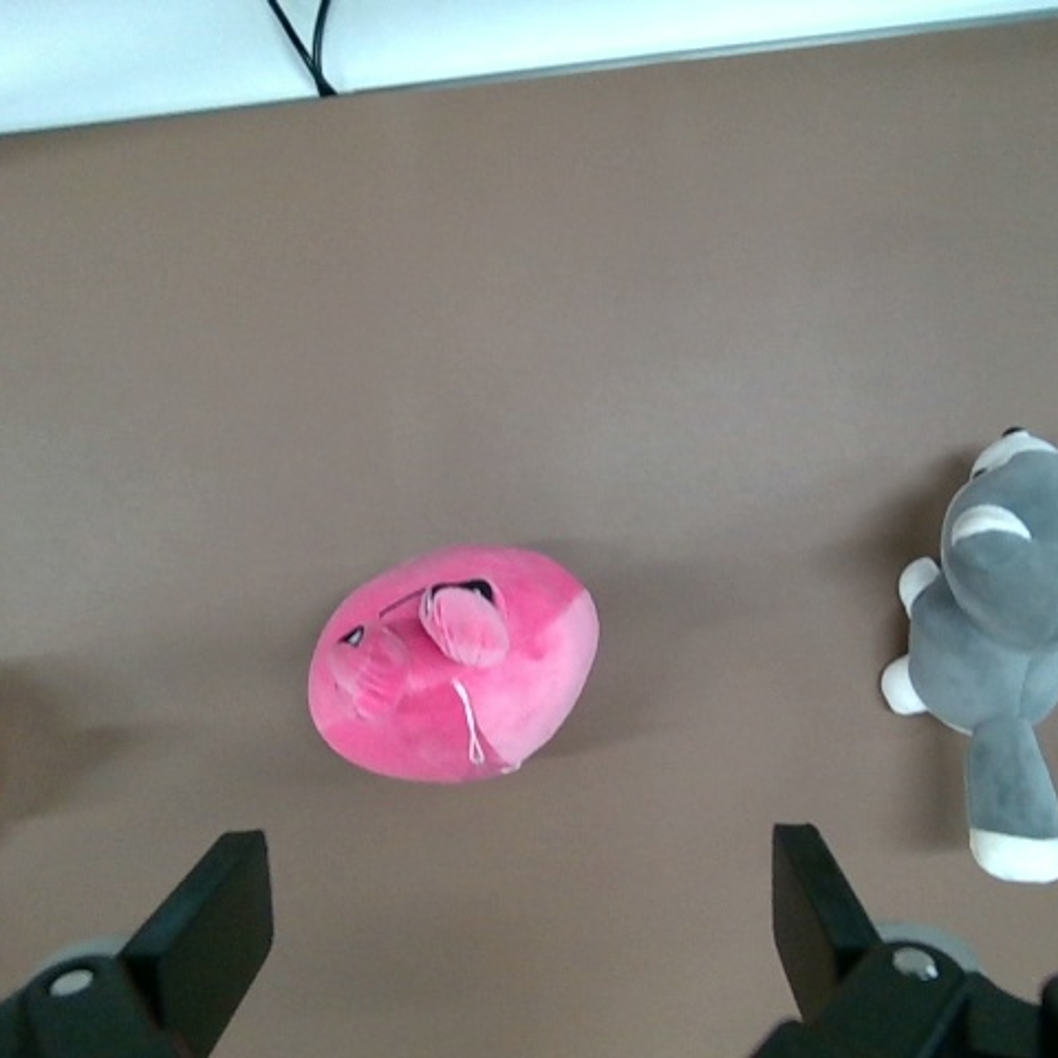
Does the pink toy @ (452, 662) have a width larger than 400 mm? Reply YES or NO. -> NO.
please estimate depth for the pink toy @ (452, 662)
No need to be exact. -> It's 19 in away.
